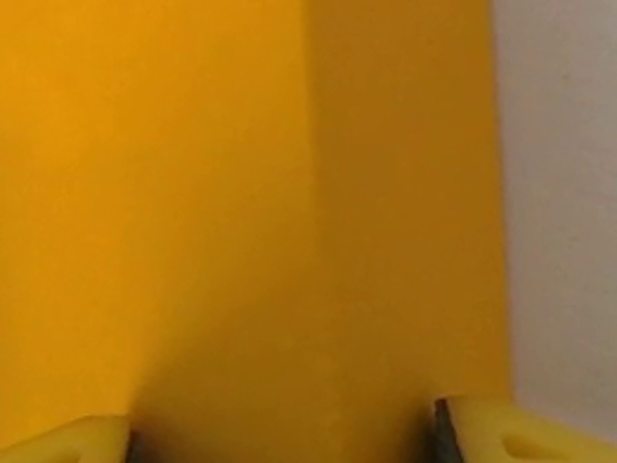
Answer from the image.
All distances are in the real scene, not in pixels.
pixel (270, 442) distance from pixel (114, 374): 0.8 inches
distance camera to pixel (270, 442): 3.3 inches
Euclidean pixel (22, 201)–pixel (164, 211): 0.9 inches
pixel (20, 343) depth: 4.1 inches
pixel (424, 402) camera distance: 3.6 inches
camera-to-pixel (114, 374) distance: 3.7 inches
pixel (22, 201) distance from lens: 4.0 inches
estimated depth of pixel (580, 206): 4.2 inches
